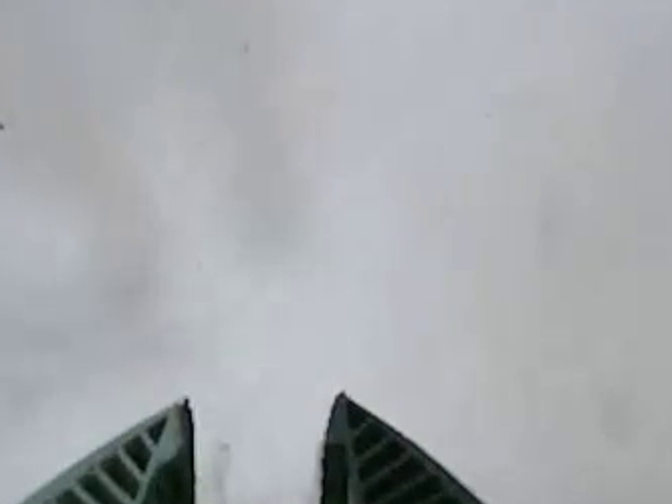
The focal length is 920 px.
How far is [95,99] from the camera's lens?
150 millimetres

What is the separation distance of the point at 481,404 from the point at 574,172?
0.05 m

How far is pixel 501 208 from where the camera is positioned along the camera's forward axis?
167mm

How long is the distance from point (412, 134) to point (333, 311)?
0.117 feet

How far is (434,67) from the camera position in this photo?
156 millimetres

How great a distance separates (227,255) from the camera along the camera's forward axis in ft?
0.54

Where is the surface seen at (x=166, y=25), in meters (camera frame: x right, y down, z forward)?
(-0.027, -0.037, 0.147)

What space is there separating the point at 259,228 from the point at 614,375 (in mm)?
75

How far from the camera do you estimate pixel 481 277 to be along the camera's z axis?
0.17 metres

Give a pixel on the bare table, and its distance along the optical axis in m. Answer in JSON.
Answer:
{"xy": [253, 89], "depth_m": 0.153}

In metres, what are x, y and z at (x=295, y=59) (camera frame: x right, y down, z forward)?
(-0.007, -0.032, 0.152)

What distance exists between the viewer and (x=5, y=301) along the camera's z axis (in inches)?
6.33

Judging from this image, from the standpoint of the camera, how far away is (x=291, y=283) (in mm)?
167

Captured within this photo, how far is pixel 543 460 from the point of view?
189 mm

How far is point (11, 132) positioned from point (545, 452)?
0.12 metres
